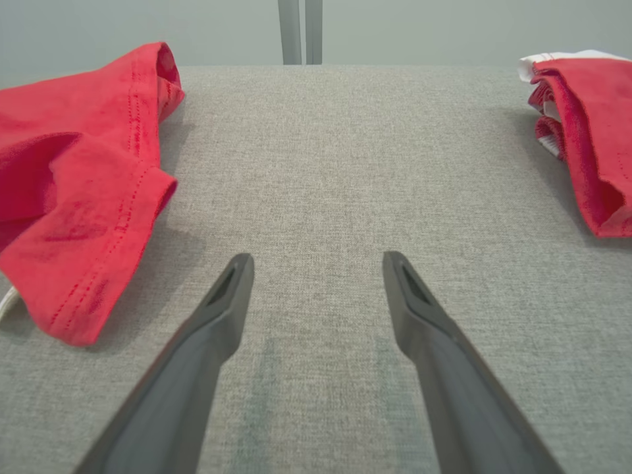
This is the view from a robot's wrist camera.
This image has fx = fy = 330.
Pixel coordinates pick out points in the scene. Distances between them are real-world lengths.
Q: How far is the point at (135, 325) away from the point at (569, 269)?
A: Somewhere around 21.0cm.
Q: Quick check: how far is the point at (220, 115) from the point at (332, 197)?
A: I'd say 12.8cm.
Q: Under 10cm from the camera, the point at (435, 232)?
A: No.
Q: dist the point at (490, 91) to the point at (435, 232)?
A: About 19.7cm.
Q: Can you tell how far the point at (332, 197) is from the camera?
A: It's about 19.2cm away.
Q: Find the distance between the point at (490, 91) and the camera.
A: Around 29.3cm.
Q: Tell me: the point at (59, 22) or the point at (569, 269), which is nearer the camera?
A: Should be the point at (569, 269).
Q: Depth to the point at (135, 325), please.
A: It's 14.2cm away.
